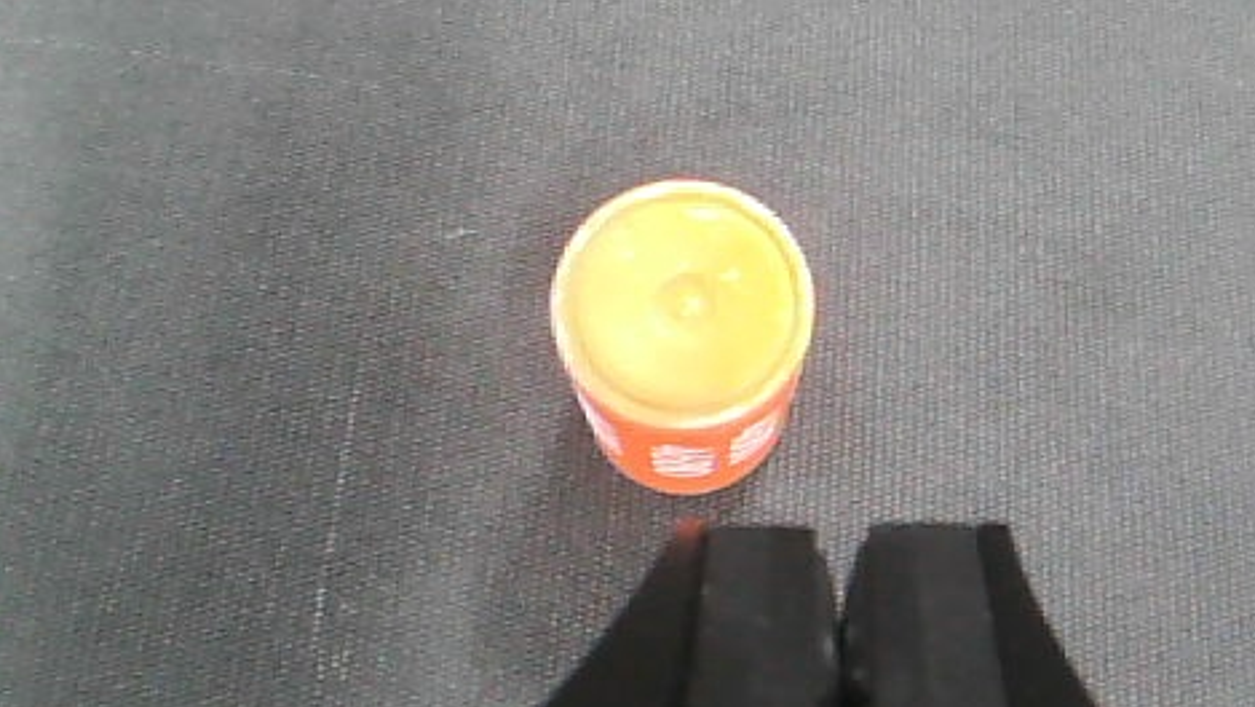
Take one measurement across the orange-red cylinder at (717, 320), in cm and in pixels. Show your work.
Real size ≈ 4.4 cm
Edges: (574, 386), (810, 279)
Size in pixels = √((810 − 574)² + (386 − 279)²) = 259 px
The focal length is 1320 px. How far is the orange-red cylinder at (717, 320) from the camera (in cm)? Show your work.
Distance from the camera = focal length × real size / size in pixels = 1320 × 4.4 / 259 = 22.4 cm
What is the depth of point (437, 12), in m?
0.328
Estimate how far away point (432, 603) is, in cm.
28.3
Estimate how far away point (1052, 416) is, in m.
0.303
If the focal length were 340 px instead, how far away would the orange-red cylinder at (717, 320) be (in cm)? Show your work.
Distance from the camera = focal length × real size / size in pixels = 340 × 4.4 / 259 = 5.8 cm
